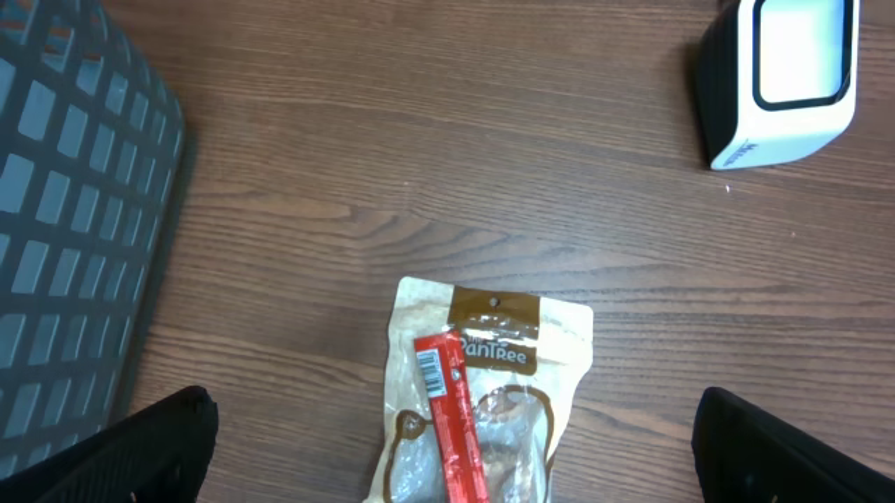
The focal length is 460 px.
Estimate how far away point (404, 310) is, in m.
0.359
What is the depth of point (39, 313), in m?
0.230
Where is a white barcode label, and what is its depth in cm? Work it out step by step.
Location: (427, 356)
Opposite edges: (426, 349), (437, 397)
Size in the image = sqrt((437 - 426)**2 + (397 - 349)**2) = 49 px
Actual size ~ 3.4 cm
Distance = focal length * actual size / size in the image = 460 * 3.4 / 49 = 31.9 cm
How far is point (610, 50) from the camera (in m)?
0.406
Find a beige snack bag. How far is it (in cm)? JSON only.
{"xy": [526, 333], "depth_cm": 34.6}
